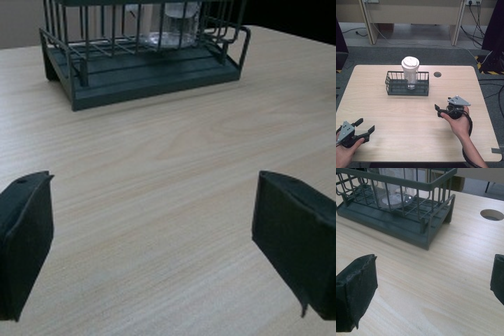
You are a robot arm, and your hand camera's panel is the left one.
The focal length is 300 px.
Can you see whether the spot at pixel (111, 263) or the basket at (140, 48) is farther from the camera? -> the basket at (140, 48)
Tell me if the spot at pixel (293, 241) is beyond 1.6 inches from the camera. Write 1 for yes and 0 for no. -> 1
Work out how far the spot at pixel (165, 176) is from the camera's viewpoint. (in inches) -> about 9.0 inches
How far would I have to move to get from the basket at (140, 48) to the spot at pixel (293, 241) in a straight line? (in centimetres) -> about 34.2 centimetres
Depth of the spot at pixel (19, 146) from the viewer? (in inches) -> about 9.3 inches
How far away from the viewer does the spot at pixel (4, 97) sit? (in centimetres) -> about 30.6 centimetres
